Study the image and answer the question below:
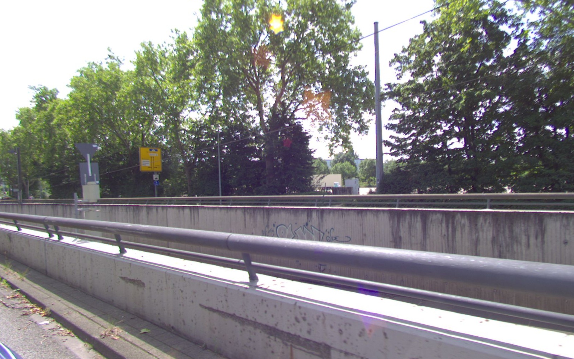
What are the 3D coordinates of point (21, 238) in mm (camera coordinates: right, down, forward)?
(-5426, 1181, 7396)

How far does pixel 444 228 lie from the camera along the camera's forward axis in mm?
9159

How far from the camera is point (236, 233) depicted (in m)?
15.0

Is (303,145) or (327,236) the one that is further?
(303,145)

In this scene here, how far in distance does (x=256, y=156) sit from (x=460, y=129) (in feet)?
58.3

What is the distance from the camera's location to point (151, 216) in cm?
1999

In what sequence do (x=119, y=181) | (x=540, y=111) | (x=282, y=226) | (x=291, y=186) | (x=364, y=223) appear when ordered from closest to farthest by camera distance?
(x=364, y=223) < (x=282, y=226) < (x=540, y=111) < (x=291, y=186) < (x=119, y=181)

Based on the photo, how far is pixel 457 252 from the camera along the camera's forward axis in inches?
353

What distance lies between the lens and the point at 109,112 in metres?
41.7

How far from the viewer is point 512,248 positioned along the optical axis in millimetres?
8136

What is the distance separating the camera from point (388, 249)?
33.6 feet

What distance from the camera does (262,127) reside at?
30.0m

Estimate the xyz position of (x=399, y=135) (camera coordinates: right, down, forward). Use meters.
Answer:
(7.41, -2.81, 23.16)

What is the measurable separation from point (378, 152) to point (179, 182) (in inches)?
964

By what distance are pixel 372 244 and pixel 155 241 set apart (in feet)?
44.5

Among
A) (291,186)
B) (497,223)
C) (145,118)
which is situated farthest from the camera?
(145,118)

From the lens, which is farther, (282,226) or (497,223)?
(282,226)

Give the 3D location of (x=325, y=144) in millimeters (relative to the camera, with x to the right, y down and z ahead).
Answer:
(3648, -3189, 32987)

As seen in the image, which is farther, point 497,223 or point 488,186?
point 488,186

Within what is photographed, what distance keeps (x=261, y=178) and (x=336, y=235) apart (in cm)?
1990

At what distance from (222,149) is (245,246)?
69.9ft

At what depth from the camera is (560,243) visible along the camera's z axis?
7484 mm

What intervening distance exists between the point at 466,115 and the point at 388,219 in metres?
12.1
